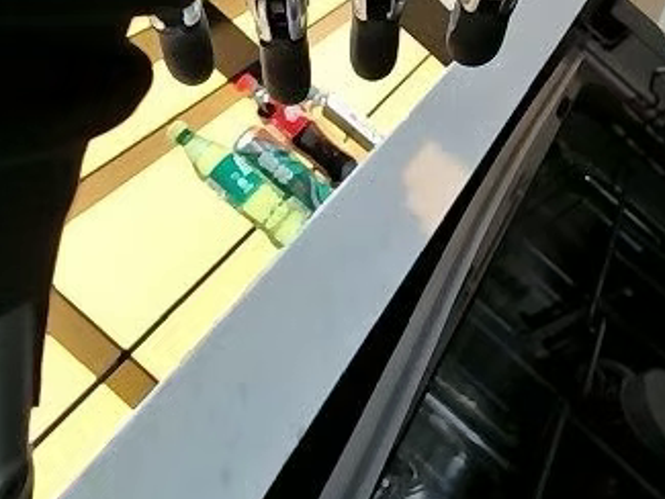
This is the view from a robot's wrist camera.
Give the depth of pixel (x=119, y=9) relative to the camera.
Somewhere near 0.061 m.

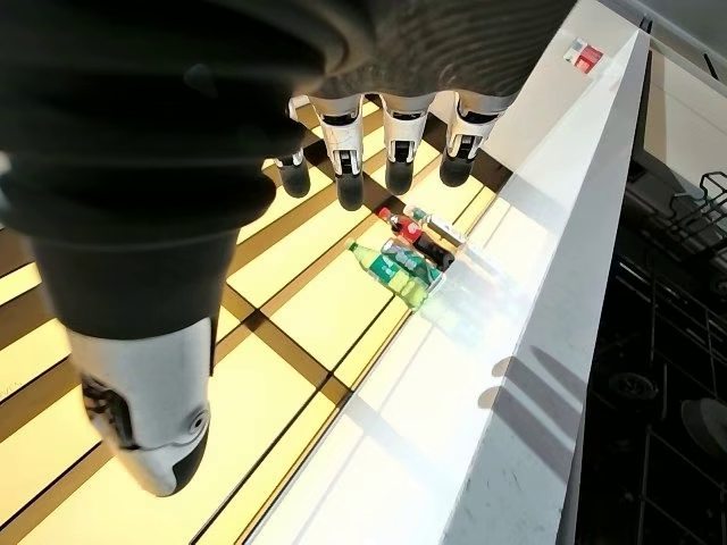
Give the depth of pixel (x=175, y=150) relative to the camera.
Somewhere near 0.055 m.

